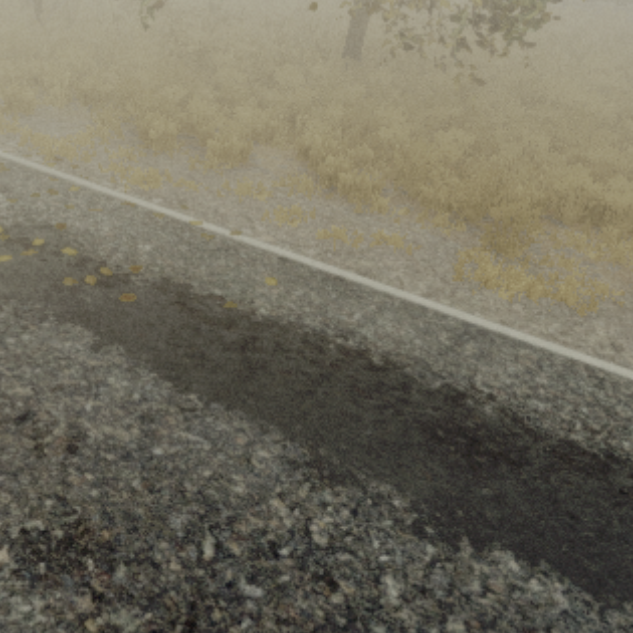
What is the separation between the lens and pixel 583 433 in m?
4.88

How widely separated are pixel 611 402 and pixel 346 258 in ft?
9.14

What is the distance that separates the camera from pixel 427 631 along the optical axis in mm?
3257

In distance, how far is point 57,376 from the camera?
13.7 feet

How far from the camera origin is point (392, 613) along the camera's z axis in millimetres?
3291

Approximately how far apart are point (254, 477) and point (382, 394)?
4.28ft

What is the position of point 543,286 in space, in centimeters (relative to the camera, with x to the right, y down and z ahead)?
(212, -31, 687)

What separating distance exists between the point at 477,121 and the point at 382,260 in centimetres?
535

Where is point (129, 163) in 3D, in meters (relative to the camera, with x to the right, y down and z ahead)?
(-2.54, -2.08, 8.31)

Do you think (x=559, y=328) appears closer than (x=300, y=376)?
No

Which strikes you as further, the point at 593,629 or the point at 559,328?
the point at 559,328

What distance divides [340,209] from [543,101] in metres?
6.44

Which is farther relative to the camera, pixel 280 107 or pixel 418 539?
pixel 280 107

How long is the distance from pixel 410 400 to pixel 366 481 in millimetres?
936

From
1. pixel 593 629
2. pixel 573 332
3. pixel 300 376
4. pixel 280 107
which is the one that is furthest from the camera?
pixel 280 107

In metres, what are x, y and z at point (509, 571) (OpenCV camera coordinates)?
(0.95, 1.32, 3.68)

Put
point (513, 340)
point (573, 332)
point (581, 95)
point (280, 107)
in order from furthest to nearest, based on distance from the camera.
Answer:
1. point (581, 95)
2. point (280, 107)
3. point (573, 332)
4. point (513, 340)

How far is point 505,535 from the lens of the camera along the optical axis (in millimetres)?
3883

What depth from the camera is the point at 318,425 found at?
4326 millimetres

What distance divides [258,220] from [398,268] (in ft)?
5.54

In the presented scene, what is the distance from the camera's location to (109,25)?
14262 mm

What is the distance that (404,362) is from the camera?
17.0 feet

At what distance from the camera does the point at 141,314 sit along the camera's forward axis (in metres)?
5.01
